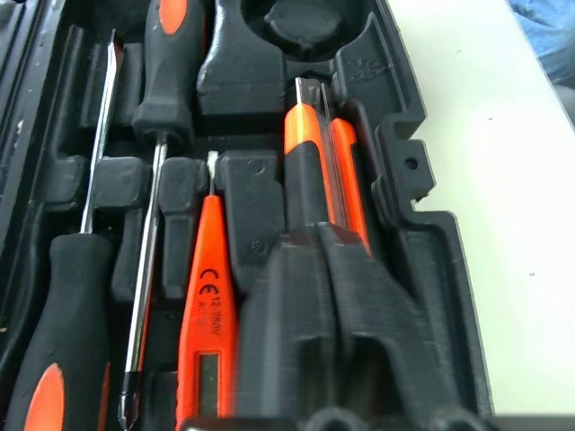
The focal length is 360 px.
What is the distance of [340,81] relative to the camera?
14.3 centimetres

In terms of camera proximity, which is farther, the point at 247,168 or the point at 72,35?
the point at 72,35

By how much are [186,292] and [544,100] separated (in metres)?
0.186

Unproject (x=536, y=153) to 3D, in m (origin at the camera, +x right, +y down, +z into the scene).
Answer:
(0.113, -0.028, 0.158)

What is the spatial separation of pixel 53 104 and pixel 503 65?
0.679 ft

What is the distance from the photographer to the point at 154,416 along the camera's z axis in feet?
0.331

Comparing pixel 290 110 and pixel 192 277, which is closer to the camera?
pixel 192 277

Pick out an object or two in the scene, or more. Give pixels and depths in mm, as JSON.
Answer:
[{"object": "utility knife", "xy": [309, 153], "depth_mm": 117}, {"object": "slim orange tester screwdriver", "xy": [204, 295], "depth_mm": 108}]

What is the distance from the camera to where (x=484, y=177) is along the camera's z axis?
153 millimetres

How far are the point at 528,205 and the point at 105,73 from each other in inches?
7.37

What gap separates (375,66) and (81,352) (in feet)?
0.471

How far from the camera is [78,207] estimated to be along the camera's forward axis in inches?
4.81

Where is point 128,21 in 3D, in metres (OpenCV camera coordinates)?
(-0.074, -0.091, 0.164)

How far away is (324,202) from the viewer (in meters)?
0.109

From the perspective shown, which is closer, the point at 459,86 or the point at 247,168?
the point at 247,168

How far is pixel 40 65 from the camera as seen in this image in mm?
136

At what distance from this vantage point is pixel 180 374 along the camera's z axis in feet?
0.325

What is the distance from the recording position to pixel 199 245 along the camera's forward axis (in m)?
0.115
